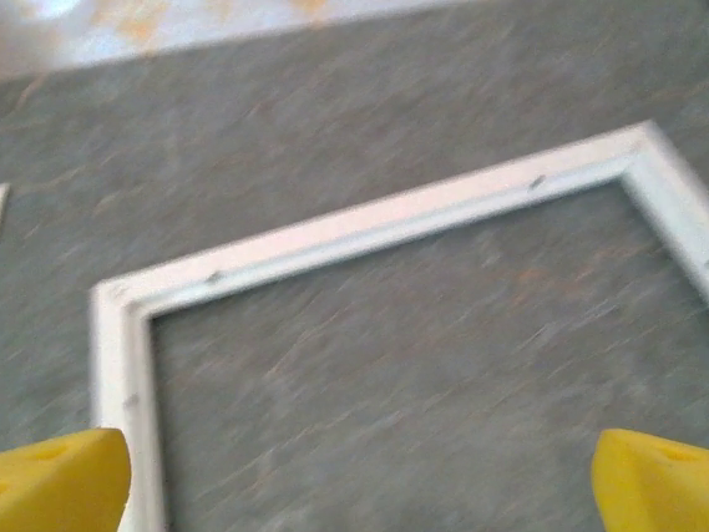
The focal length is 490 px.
Question: Next: pixel (467, 91) or pixel (399, 344), which is closer to the camera? Answer in a sentence.
Answer: Between pixel (399, 344) and pixel (467, 91), the nearer to the camera turns out to be pixel (399, 344).

Question: What distance separates pixel (8, 150) from the camera? A rough figure will do. Answer in a sentence.
Answer: Pixel (8, 150) is at a depth of 38 cm.

Question: Let me know the depth of pixel (94, 257). A rough figure will do. Answer in a sentence.
Answer: The photo places pixel (94, 257) at a depth of 32 cm.

Question: What's the distance to pixel (545, 342) from the camera position? A rough figure will do. Answer in a sentence.
Answer: The camera is separated from pixel (545, 342) by 26 cm.

Question: Tell me the distance from the viewpoint to pixel (511, 406). A rough figure will do. Answer in a sentence.
Answer: Pixel (511, 406) lies at roughly 25 cm from the camera.

